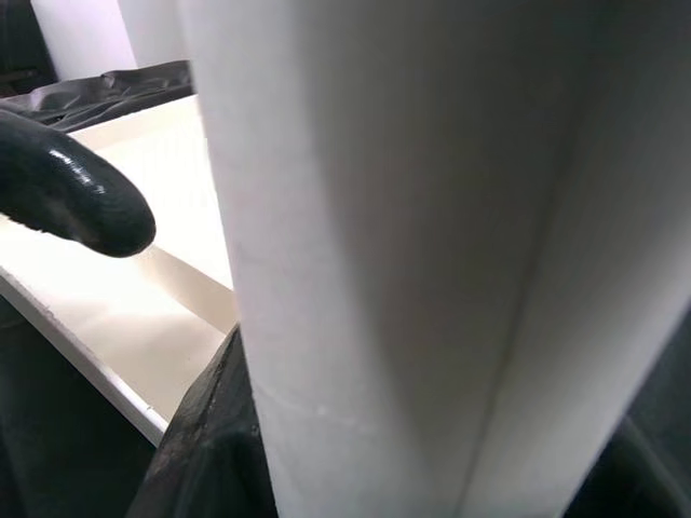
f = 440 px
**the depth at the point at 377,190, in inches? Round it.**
2 inches

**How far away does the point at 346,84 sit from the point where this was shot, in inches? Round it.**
2 inches

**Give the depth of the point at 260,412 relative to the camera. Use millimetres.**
62 millimetres

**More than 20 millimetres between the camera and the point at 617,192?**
Yes

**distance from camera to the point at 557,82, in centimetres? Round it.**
4 centimetres

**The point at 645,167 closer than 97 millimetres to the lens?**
Yes

